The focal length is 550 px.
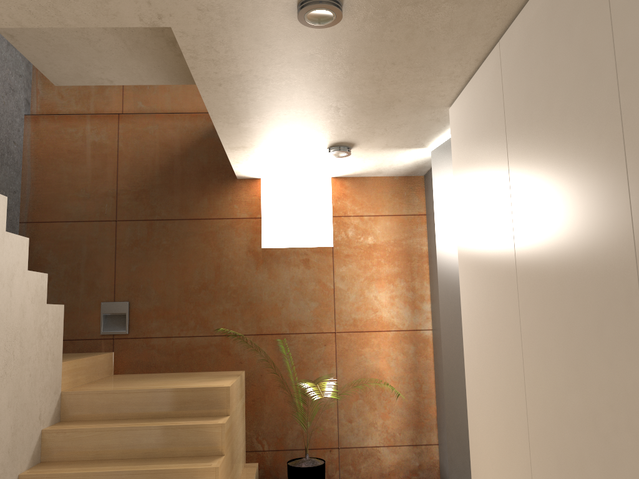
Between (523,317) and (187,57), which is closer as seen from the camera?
(523,317)

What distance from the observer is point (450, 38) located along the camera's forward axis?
2389mm

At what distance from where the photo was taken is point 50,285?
4528 mm

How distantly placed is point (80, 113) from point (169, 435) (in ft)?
9.91

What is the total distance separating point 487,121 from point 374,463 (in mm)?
3020

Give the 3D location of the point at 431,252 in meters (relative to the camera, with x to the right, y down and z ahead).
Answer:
(0.92, 0.11, 4.56)

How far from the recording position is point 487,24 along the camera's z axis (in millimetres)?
2276

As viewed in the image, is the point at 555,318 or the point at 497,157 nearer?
the point at 555,318

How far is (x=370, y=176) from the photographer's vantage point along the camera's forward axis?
476 centimetres

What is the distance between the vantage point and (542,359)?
2.03 m

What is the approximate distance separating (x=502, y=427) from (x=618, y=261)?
47.1 inches

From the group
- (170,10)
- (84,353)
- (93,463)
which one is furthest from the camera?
(84,353)

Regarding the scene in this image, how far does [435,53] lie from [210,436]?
7.92 feet

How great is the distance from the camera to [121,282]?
4.55 metres

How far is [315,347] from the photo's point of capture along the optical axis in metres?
4.54

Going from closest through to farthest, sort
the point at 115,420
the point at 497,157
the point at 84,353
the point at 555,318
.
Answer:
the point at 555,318 → the point at 497,157 → the point at 115,420 → the point at 84,353

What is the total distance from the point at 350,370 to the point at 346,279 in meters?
0.75

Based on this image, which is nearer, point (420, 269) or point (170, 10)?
point (170, 10)

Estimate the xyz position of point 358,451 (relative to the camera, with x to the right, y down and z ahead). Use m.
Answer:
(0.31, 1.70, 4.45)

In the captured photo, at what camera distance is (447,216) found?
3701 mm

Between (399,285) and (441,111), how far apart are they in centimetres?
179

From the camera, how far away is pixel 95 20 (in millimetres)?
2170

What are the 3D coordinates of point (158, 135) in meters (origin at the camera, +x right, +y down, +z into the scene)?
(-1.37, -0.89, 4.73)
